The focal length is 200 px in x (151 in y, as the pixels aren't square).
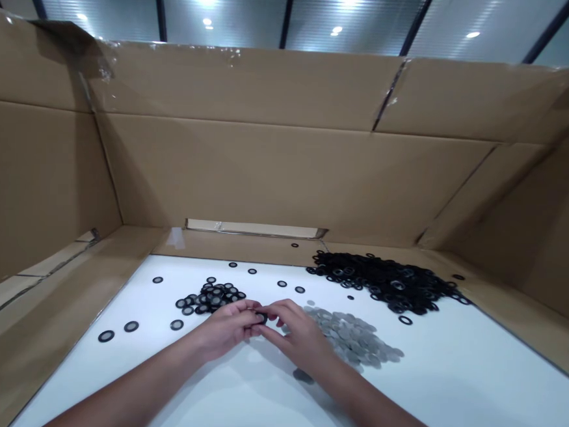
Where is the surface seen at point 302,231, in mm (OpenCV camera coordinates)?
(62, 96, 833)

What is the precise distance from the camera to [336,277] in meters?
0.58

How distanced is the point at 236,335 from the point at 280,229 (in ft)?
1.79

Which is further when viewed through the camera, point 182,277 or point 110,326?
point 182,277

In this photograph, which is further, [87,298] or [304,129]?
[304,129]

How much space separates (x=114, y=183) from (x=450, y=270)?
1124 mm

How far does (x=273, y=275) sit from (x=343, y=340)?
0.736 feet

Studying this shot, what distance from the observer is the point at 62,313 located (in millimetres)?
287

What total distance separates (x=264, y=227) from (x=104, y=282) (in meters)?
0.56

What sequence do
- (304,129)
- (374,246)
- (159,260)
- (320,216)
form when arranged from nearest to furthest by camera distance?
(159,260) < (304,129) < (320,216) < (374,246)

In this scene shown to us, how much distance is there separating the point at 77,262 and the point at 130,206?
0.899 feet

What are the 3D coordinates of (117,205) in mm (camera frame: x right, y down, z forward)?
(-569, -39, 598)

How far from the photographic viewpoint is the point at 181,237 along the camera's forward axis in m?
0.62

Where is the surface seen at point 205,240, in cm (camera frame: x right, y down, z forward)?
(-26.4, 11.8, 64.0)

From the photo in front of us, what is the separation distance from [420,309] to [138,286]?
2.133 ft

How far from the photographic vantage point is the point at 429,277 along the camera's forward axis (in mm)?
640

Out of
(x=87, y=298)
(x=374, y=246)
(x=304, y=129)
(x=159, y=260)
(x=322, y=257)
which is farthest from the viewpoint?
(x=374, y=246)

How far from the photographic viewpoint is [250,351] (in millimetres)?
320

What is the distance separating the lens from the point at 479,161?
2.284ft

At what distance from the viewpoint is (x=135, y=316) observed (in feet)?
1.06

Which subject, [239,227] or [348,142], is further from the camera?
[239,227]

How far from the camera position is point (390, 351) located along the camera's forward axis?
39.5 cm

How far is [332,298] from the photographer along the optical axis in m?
0.50
